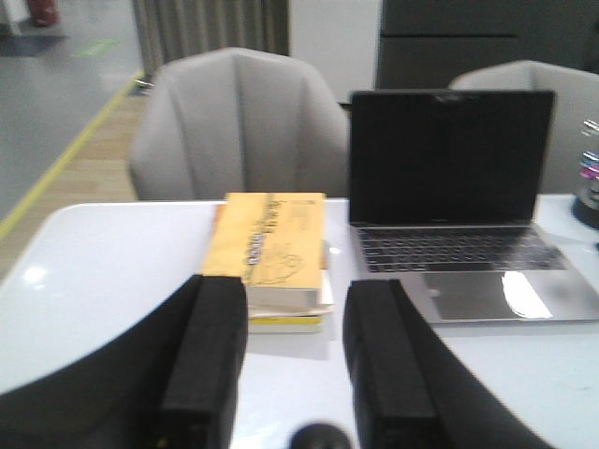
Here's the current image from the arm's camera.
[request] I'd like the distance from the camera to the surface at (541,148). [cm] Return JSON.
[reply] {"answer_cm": 69.5}
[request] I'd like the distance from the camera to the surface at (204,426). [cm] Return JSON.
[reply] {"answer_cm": 7.4}
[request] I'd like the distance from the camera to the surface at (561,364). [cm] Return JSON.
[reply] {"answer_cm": 51.3}
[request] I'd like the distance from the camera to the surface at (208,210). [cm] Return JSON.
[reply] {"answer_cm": 77.3}
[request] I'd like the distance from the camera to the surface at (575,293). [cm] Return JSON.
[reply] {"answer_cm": 60.0}
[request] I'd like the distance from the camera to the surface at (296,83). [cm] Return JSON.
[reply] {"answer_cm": 101.5}
